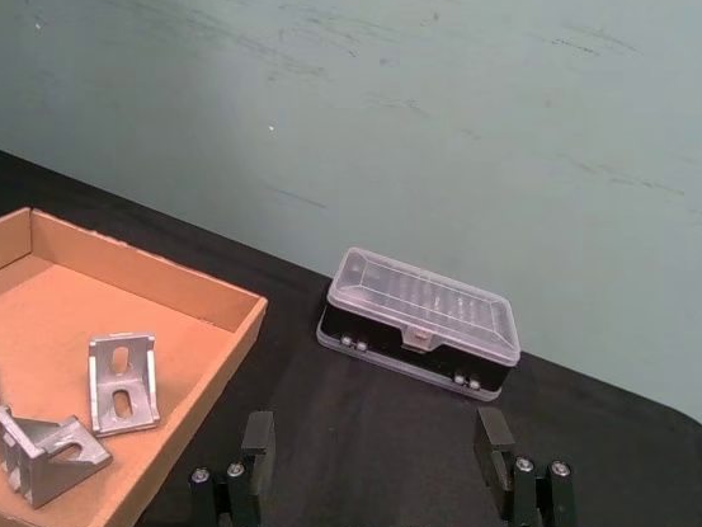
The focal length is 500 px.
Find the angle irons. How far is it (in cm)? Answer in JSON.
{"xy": [123, 381], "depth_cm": 30.5}
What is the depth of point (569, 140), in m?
0.629
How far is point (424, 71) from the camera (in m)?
0.642
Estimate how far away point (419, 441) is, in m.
0.343
